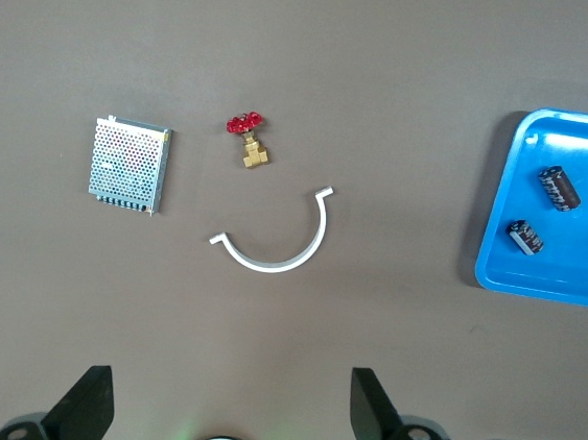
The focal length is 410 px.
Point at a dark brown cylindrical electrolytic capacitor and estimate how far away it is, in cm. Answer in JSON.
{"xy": [554, 179], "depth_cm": 56.1}
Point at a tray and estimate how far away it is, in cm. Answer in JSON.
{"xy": [551, 136], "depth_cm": 57.0}
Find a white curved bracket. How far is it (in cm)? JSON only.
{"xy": [289, 264], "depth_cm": 62.0}
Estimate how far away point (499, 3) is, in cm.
53.9
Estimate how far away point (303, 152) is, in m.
0.600
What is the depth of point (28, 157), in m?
0.628
